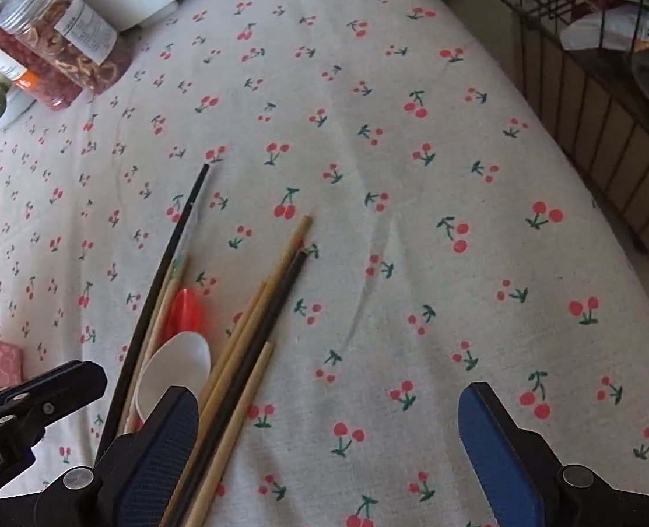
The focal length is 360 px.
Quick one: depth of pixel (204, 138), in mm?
263 mm.

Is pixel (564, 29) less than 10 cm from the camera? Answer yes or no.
No.

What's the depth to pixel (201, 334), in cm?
21.4 cm.

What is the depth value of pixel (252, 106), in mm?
257 mm.

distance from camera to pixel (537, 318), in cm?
16.2 cm.

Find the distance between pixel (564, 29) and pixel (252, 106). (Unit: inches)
10.7 in.

